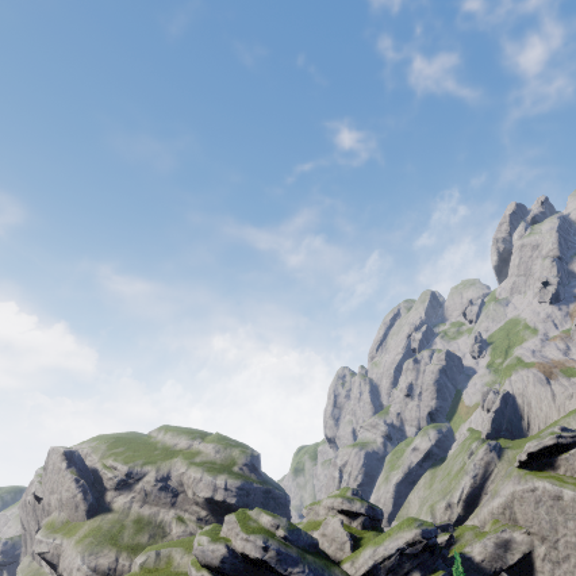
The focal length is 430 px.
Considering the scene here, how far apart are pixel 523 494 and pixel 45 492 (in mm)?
76078

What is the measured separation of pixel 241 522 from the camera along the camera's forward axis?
48.9 m

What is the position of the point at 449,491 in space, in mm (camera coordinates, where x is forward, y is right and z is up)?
(65410, 26139, -32838)

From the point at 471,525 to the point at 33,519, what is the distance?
245 ft

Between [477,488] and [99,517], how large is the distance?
59.9 m

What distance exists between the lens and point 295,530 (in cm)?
4947

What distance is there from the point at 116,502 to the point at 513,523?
60331mm

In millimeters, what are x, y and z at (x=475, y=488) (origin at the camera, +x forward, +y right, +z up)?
(64824, 30179, -32335)

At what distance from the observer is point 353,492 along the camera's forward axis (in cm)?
6027

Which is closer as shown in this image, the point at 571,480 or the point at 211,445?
the point at 571,480

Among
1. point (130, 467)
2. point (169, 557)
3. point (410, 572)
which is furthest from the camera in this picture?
point (130, 467)

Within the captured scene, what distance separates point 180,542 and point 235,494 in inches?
429

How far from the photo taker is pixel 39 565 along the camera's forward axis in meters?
80.9

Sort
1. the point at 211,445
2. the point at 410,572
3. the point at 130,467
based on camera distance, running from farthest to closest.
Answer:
the point at 211,445
the point at 130,467
the point at 410,572

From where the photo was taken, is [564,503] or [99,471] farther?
[99,471]

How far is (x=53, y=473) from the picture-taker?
76.2m

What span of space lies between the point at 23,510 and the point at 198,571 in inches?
2111

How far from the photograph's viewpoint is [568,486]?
48655mm

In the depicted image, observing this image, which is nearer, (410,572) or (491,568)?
(410,572)

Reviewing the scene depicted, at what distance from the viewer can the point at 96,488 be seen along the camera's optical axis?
251 ft

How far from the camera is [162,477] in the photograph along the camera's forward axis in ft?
242

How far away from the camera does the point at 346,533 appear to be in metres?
51.8

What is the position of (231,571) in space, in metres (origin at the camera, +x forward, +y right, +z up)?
(46.13, -5.74, -30.58)
